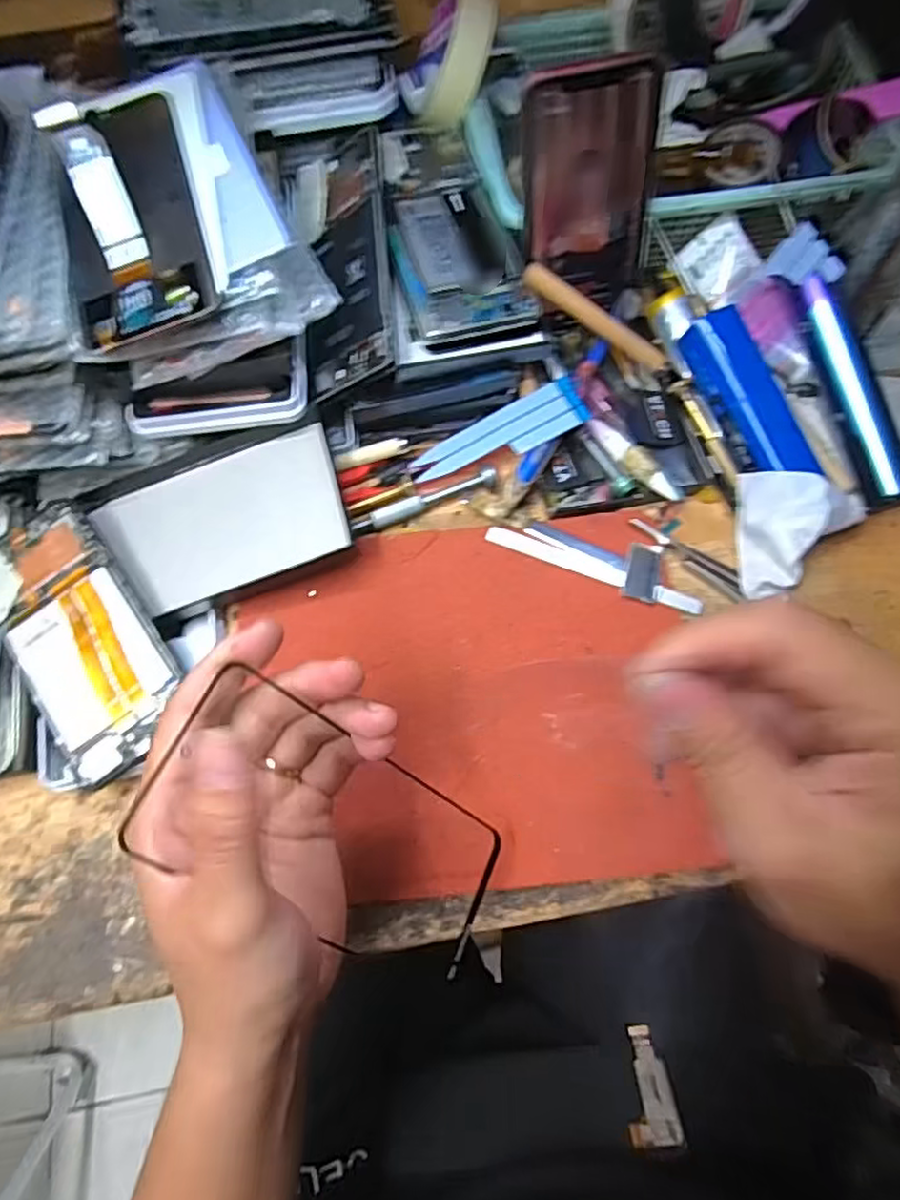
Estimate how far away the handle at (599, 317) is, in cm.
41.0
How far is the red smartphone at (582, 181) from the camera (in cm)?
39.4
